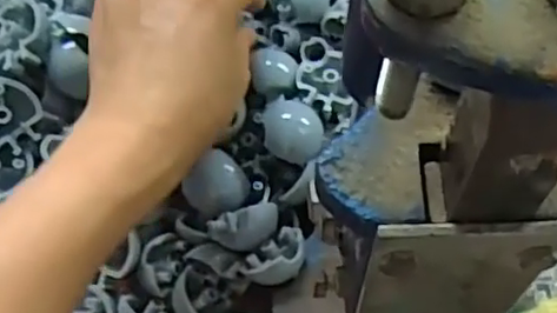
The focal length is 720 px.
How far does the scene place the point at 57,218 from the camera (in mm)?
296

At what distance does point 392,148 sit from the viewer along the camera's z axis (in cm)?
18.7

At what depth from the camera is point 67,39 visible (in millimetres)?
417

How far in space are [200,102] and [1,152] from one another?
0.435 feet

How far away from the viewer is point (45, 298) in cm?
29.3

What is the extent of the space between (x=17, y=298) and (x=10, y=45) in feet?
0.585

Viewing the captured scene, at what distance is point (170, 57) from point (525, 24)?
23.5 centimetres

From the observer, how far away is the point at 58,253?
294 mm

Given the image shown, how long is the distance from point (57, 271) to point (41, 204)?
2.8 cm

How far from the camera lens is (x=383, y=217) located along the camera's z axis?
178 mm

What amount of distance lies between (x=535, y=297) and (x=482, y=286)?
0.197 metres

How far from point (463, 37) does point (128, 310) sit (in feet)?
0.986

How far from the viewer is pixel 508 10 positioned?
12.1 cm

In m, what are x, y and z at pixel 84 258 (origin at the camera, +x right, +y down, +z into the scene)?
(-0.077, 0.042, 0.303)

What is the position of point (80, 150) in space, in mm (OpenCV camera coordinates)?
(-83, -2, 323)

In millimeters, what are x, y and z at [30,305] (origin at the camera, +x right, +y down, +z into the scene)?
(-94, 58, 289)

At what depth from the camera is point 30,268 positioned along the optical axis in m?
0.288

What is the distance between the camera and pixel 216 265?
0.389 meters
